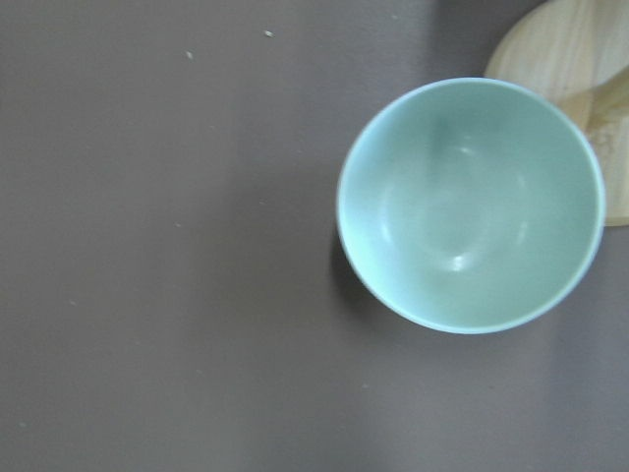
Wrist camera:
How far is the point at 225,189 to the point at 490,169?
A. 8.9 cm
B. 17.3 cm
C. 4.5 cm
B. 17.3 cm
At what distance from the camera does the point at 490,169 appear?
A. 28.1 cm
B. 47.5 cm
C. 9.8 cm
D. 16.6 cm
A. 28.1 cm
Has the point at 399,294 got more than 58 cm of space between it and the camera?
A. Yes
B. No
B. No
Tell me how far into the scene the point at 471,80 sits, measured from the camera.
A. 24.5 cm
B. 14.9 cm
A. 24.5 cm
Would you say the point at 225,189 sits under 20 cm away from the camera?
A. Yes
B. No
B. No
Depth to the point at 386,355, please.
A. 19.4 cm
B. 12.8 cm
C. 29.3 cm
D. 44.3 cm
C. 29.3 cm
